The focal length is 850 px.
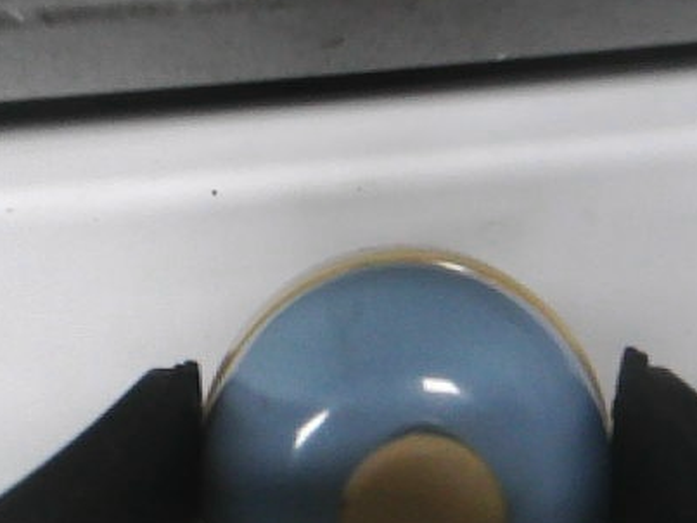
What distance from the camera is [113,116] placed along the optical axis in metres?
0.22

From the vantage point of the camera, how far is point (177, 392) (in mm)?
109

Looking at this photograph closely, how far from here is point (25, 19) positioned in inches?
5.07

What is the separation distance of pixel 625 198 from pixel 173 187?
12.0cm

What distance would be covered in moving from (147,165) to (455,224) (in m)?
0.08

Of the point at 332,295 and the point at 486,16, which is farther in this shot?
the point at 486,16

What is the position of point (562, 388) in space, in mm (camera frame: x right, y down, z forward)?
(27, 16, 106)

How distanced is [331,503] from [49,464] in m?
0.03

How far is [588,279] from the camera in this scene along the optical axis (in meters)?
0.22

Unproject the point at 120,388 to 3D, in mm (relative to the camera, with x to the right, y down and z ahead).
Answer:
(-58, 32, 222)

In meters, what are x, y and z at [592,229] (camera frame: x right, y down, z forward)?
(0.066, -0.009, 0.224)

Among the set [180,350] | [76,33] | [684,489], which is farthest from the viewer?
[180,350]

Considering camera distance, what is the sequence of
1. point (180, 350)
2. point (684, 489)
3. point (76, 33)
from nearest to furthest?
point (684, 489) < point (76, 33) < point (180, 350)

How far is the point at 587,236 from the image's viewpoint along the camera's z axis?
0.22m

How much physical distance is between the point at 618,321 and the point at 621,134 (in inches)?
1.99

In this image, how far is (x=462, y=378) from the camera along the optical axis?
10.1 centimetres

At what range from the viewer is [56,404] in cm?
22.1

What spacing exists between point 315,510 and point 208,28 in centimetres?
7.7

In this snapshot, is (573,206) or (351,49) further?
(573,206)

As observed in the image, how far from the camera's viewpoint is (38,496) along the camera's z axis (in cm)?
8.4

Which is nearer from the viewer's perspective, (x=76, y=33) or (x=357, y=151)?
(x=76, y=33)

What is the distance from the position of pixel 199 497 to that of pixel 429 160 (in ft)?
0.43

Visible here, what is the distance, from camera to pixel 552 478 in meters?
0.10
